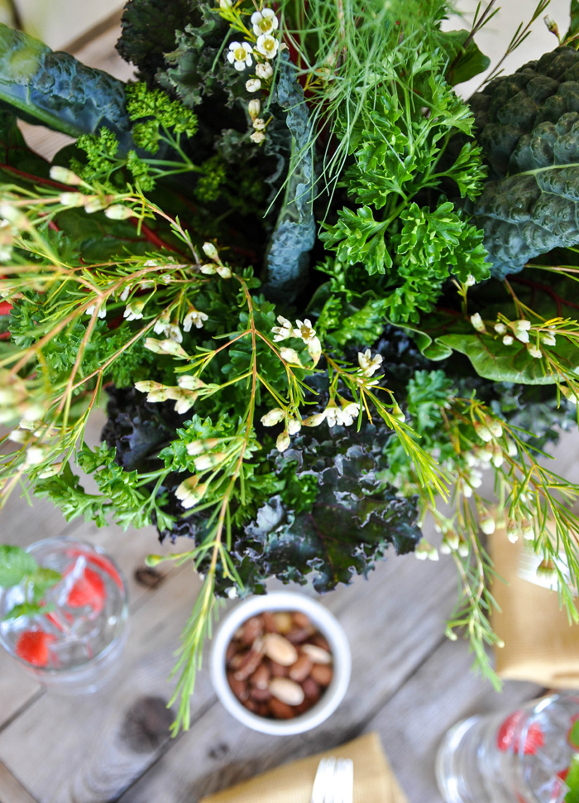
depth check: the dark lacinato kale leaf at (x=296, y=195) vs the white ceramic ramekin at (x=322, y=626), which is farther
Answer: The white ceramic ramekin.
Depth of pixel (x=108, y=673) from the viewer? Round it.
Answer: Roughly 54 cm.
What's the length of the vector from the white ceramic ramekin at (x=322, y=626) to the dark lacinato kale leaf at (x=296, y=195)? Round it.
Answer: Roughly 30 cm.
